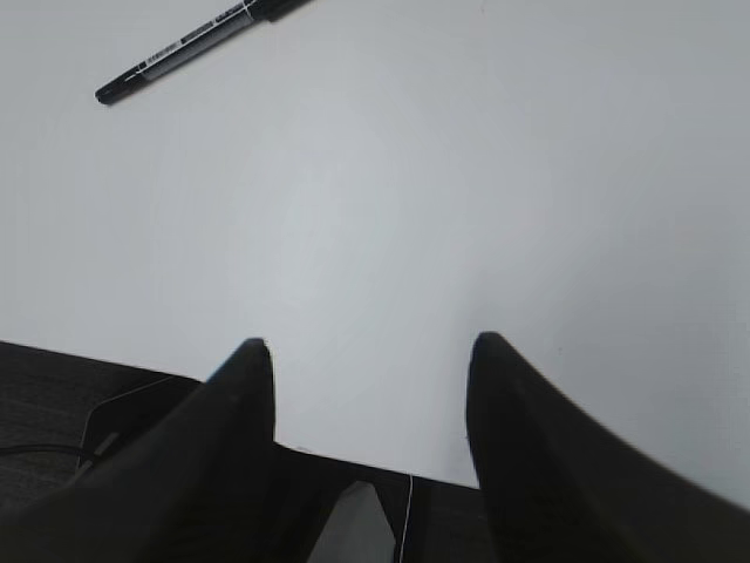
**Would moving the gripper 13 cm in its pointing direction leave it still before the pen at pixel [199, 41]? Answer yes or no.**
Yes.

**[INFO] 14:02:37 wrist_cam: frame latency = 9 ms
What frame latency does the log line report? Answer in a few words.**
9 ms

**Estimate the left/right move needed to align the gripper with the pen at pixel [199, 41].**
Left 8.1 cm.

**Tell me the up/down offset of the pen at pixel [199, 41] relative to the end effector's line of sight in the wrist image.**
Up 5.3 cm.

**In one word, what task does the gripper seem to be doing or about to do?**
Grasping

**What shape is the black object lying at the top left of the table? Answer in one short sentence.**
It is long, thin and straight, like a stick.

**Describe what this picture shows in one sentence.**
A dark two-fingered gripper is held open over a plain white tabletop, with a black pen lying near the top left and a dark floor below the table's edge.

